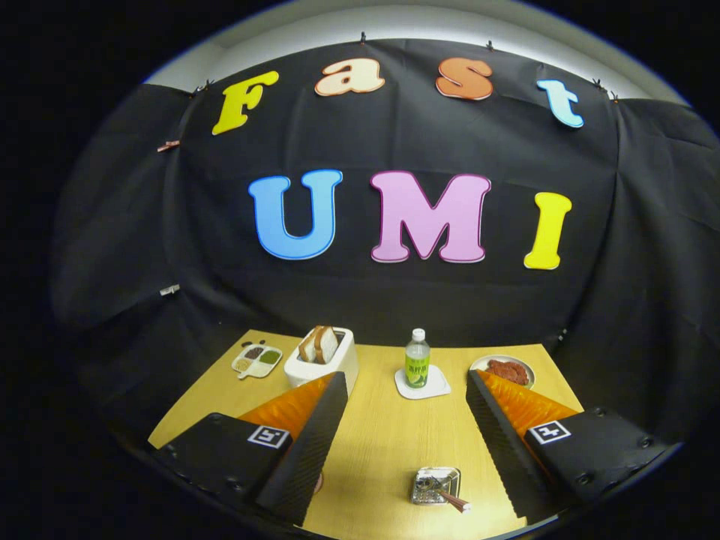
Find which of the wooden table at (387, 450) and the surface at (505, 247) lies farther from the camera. the surface at (505, 247)
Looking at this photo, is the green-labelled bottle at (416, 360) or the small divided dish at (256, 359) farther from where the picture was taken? the small divided dish
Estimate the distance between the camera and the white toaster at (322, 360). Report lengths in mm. 540 mm
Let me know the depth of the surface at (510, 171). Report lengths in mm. 666 mm
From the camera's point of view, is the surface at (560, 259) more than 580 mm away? yes
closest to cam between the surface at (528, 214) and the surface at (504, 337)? the surface at (528, 214)
